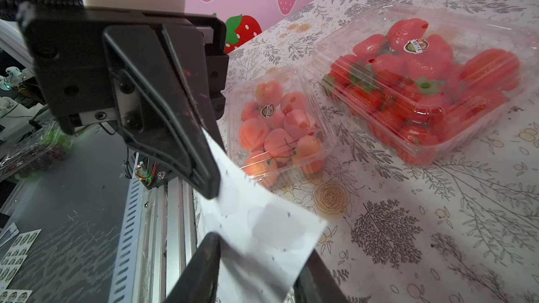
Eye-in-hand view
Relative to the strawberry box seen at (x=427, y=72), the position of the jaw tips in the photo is lower.
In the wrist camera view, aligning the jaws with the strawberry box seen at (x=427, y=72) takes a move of 19.1 cm to the right and 3.6 cm up.
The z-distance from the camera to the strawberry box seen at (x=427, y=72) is 22.7 cm.
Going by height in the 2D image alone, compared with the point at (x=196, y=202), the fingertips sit lower.
